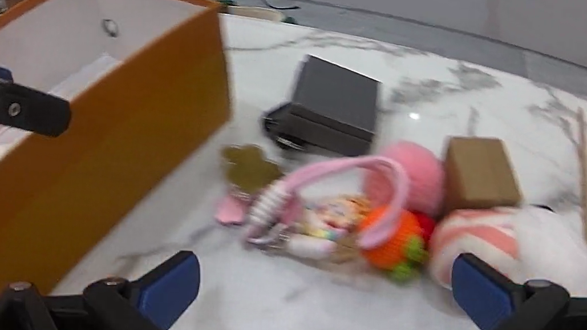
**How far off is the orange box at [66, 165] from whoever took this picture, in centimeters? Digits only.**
23.6

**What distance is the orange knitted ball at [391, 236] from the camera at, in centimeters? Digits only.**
26.4

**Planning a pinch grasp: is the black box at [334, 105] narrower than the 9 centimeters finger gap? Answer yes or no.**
yes

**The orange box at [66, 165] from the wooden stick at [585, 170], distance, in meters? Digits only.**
0.429

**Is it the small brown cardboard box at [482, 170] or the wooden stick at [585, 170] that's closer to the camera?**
small brown cardboard box

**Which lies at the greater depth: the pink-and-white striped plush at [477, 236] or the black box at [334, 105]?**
black box

